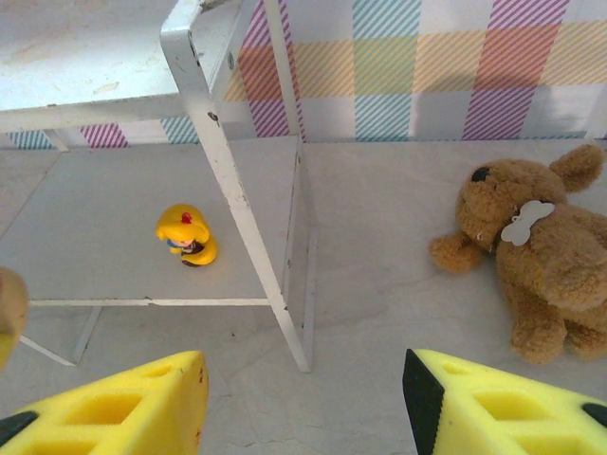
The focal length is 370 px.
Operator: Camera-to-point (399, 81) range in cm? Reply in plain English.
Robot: About 55.7 cm from the camera.
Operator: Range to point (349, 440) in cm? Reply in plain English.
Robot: Somewhere near 35.8 cm.
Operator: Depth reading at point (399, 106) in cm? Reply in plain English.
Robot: 58.9 cm from the camera.
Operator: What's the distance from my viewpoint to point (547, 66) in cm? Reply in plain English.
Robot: It's roughly 51.4 cm from the lens.
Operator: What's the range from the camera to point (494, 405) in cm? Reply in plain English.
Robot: Somewhere near 7.0 cm.
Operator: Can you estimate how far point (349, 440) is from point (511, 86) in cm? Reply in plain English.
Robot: Close to 52.3 cm.
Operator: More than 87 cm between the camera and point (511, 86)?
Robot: No.
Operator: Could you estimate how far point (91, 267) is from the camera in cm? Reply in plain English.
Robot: About 32.5 cm from the camera.
